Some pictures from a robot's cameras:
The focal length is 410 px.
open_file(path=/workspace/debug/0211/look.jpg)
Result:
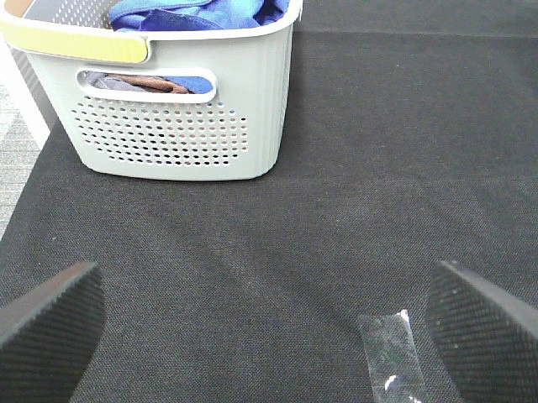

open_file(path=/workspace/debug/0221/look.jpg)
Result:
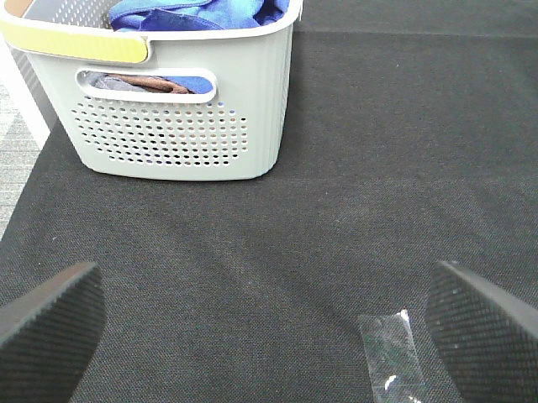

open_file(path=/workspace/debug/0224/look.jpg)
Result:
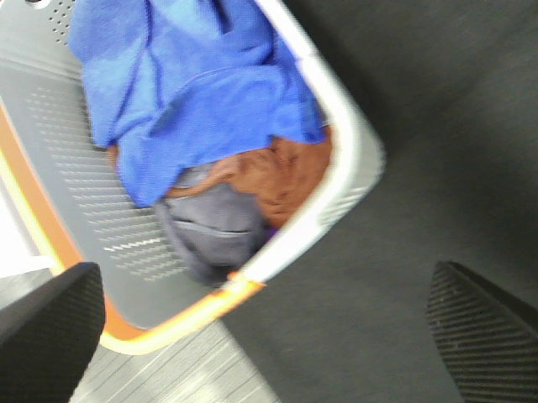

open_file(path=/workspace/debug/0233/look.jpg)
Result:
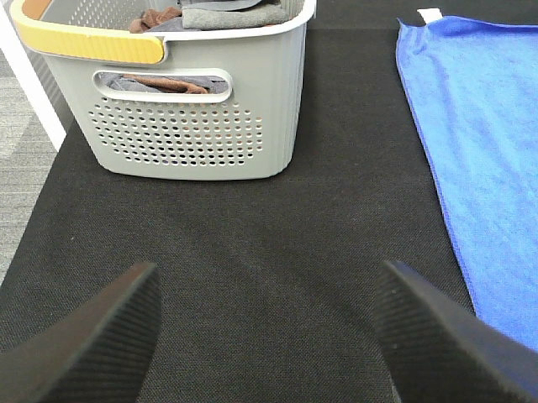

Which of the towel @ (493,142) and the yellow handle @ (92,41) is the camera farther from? towel
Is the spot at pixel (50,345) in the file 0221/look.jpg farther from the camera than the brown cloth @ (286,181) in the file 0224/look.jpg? no
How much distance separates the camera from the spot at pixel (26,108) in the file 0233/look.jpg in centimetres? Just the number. 179.2
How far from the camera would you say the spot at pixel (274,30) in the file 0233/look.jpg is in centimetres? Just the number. 32.6
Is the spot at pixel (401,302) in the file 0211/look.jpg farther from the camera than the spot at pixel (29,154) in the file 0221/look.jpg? no
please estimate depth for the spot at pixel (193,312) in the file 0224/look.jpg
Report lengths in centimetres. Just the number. 29.8
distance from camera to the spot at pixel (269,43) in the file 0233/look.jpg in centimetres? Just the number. 33.3
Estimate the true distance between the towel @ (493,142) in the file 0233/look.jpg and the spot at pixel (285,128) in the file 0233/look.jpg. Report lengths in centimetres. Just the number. 26.7
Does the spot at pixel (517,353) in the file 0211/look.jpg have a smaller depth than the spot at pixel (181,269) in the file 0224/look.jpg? yes
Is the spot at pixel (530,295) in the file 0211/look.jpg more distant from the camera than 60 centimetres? no
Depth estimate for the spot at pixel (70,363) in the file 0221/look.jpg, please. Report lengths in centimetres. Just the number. 10.2
